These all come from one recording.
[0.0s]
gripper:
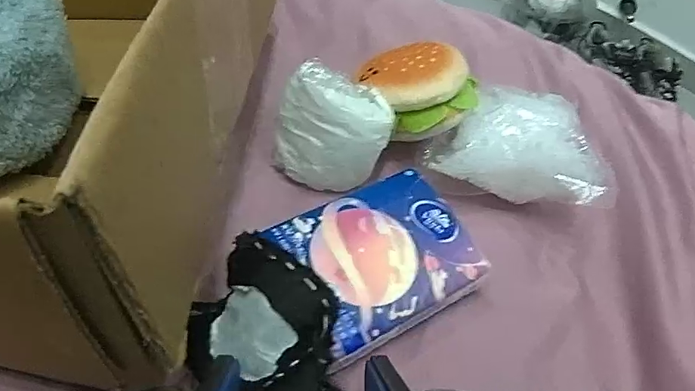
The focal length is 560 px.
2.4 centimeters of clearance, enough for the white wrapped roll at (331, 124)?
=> no
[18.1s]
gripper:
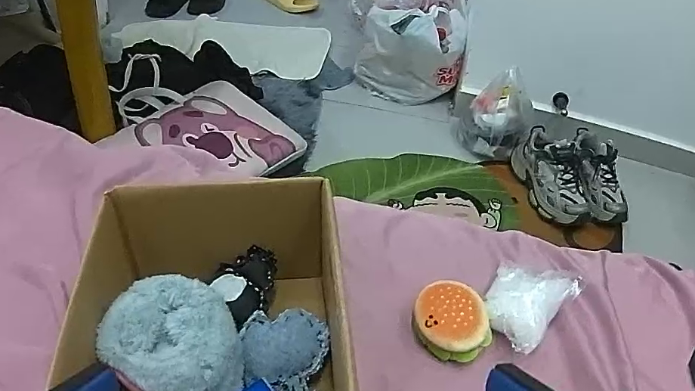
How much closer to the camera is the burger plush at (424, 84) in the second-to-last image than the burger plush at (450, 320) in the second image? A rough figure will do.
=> 16 centimeters
